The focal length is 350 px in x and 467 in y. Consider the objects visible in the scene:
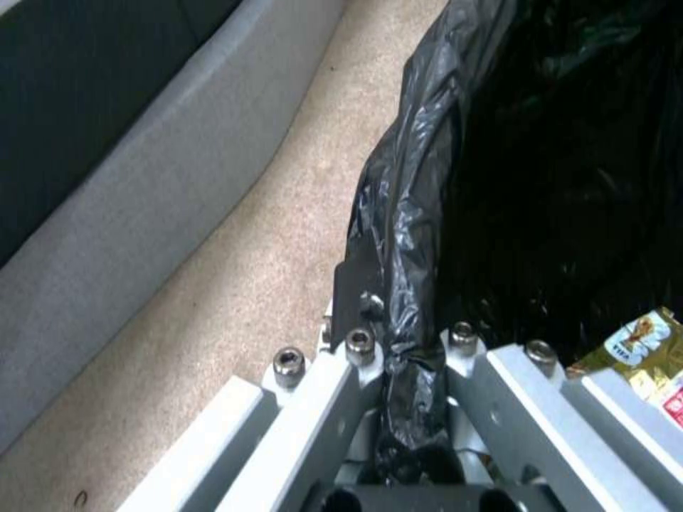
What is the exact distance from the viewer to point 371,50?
754mm

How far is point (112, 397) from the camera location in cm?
47.9

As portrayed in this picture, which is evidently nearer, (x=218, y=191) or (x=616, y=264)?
(x=616, y=264)

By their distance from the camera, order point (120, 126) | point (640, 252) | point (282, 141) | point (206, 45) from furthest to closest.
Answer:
point (282, 141)
point (206, 45)
point (120, 126)
point (640, 252)

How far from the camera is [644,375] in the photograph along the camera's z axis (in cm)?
18.9

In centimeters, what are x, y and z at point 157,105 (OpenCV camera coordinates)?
(-24.3, -15.0, 45.4)

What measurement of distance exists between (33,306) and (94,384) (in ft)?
0.389

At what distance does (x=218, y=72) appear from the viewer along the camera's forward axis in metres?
0.493

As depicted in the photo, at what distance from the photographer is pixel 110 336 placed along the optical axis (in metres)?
0.520

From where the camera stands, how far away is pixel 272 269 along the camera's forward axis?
52.5 centimetres

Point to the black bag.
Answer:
(405,235)

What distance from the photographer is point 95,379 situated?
19.60 inches

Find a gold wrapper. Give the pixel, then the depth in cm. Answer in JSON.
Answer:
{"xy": [644, 348], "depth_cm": 19.0}

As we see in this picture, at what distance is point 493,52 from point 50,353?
58.3 centimetres

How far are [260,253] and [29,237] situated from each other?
0.898 ft

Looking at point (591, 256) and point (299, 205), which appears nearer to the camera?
point (591, 256)

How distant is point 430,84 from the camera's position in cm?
11.0

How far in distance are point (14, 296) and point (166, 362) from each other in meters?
0.178

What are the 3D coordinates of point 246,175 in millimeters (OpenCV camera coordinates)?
(-166, -107, 602)
